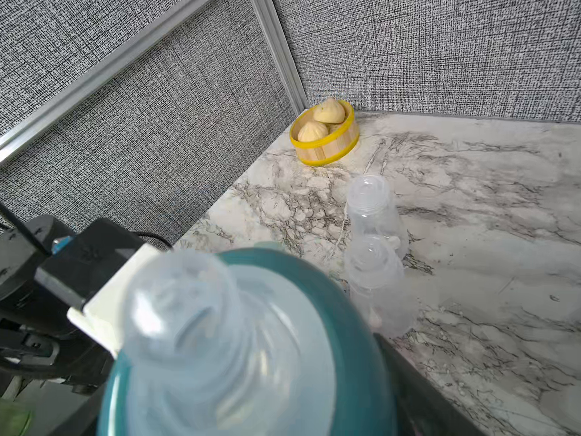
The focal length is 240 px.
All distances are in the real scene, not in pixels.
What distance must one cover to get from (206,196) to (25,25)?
50.4 cm

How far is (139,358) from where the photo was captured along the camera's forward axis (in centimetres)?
5.8

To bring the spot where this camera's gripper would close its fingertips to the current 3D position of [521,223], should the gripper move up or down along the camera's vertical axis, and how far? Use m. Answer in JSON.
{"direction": "up", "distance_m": 0.042}

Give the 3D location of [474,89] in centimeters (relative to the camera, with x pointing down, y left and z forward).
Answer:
(-23.3, -35.2, 50.4)

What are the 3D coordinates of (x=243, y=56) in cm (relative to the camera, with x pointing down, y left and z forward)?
(-44.8, 14.2, 70.4)

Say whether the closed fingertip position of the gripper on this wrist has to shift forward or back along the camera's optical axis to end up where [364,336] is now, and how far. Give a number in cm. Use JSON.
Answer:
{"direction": "back", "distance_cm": 2.7}

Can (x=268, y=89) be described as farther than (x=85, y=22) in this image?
Yes

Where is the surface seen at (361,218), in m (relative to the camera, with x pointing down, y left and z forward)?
(0.000, -0.088, 0.322)

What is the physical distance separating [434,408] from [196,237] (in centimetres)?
65.5

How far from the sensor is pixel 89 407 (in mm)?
59

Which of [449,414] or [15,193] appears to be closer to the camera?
[449,414]

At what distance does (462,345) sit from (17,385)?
3.130 ft

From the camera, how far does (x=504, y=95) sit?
18.82 inches

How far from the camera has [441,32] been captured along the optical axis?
18.97 inches

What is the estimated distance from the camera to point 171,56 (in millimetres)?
582

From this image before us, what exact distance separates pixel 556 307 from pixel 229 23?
2.719ft

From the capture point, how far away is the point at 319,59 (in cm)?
71.7

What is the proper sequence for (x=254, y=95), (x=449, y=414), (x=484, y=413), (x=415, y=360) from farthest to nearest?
(x=254, y=95) → (x=415, y=360) → (x=484, y=413) → (x=449, y=414)

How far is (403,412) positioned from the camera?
0.069 meters

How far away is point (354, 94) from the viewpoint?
0.710 meters

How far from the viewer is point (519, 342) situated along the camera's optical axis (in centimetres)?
29.7

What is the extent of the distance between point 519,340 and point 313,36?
732 mm

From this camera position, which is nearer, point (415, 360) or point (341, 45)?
point (415, 360)

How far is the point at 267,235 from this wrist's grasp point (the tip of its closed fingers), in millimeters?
452

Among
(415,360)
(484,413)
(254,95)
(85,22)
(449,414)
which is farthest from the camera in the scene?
(254,95)

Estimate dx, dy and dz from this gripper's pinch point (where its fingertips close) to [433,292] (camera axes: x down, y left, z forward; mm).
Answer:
(45, -200, 260)

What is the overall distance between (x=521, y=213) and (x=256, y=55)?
0.719m
